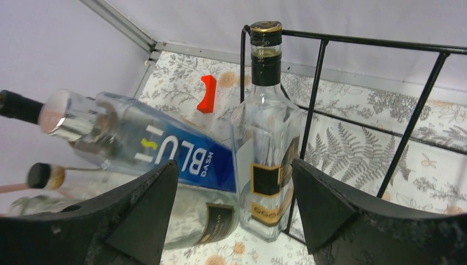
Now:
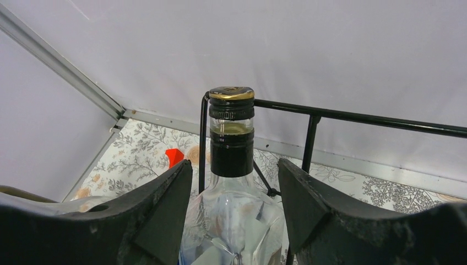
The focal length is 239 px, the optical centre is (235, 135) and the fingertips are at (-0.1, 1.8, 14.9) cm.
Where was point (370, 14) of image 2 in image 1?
out of view
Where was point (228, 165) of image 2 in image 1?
[264, 80]
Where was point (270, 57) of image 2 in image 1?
out of view
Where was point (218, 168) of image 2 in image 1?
[257, 82]
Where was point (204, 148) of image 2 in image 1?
[242, 70]
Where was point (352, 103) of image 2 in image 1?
[362, 27]
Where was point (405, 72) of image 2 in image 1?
out of view
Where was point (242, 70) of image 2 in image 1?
[268, 2]
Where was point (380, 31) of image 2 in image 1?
out of view
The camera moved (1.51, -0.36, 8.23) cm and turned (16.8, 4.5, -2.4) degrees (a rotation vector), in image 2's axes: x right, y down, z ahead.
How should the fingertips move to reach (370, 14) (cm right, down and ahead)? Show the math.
Match in image 1: out of view, so can't triangulate
Depth by eye ≈ 16.3 cm
Right of the camera ≈ 9.4 cm
Down from the camera ≈ -8.4 cm
From the fingertips = (right, down, depth) - fingertips = (9.4, -8.4, 16.3) - (-0.1, 1.8, 14.9) = (9.5, -10.2, 1.4) cm
Between the fingers? no
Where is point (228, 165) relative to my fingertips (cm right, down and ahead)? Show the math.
Match in image 1: (264, 80)
Lens distortion: small
With the camera's turn undone = (264, 80) rotated by (-16.8, -4.5, 2.4) degrees = (245, 152)
Shift in x = 245 - 228 = 17 px
Pixels from centre = 245 - 235 = 10 px
Depth = (focal length · move right - pixels from centre · move ahead) / shift = (239 · 1.51 - 10 · 8.23) / 17 = (360.89 - 82.3) / 17 = 278.59 / 17 = 16.4 cm
Right of the camera = (x - centre x) · depth / focal length = (228 - 235) · 16.4 / 239 = -0.5 cm
Down from the camera = (y - centre y) · depth / focal length = (165 - 135) · 16.4 / 239 = 2.1 cm
From the fingertips = (right, down, depth) - fingertips = (-0.5, 2.1, 16.4) - (-0.1, 1.8, 14.9) = (-0.4, 0.3, 1.5) cm
Between the fingers? maybe
